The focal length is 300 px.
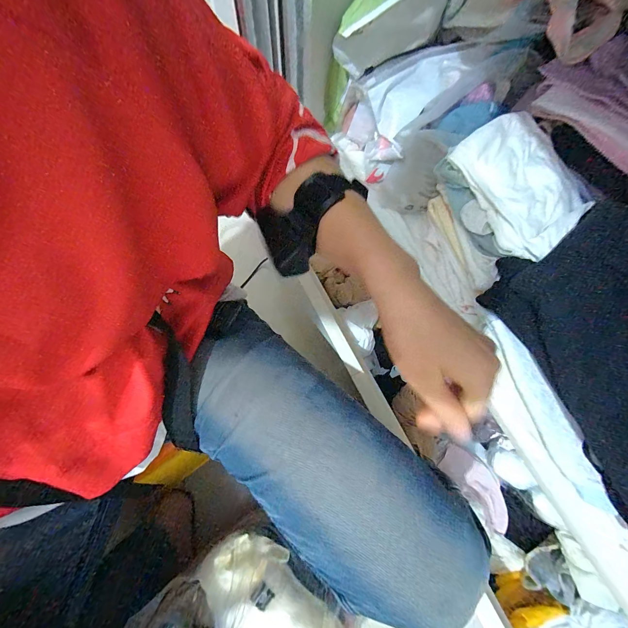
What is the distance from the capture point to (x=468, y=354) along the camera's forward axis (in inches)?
8.17

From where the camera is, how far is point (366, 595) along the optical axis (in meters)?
0.22

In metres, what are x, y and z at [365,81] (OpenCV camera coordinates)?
(0.065, -0.293, 0.379)

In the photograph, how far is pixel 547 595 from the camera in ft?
1.24

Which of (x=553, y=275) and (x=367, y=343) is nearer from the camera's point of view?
(x=553, y=275)

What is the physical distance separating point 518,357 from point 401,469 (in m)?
0.18

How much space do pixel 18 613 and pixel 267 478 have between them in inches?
10.52

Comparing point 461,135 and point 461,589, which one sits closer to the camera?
point 461,589

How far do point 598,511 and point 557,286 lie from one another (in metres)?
0.24

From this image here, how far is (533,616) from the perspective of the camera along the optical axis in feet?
1.16

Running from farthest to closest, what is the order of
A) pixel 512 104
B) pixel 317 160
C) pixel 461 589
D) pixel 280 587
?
pixel 512 104
pixel 280 587
pixel 317 160
pixel 461 589

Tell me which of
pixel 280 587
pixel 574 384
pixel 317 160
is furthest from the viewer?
pixel 280 587

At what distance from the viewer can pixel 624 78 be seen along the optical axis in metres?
0.31

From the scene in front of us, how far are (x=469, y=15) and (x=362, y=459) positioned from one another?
0.54 metres

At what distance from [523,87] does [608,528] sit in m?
0.51

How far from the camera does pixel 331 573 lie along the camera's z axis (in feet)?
0.78

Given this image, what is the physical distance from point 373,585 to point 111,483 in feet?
0.80

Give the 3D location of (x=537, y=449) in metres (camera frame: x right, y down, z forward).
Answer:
(0.257, 0.156, 0.345)

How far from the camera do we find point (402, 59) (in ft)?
1.31

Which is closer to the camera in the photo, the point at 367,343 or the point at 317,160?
the point at 317,160

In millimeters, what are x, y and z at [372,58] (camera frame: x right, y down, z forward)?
(79, -346, 406)

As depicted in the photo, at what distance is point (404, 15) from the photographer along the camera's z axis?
370 mm

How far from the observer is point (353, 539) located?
224 mm
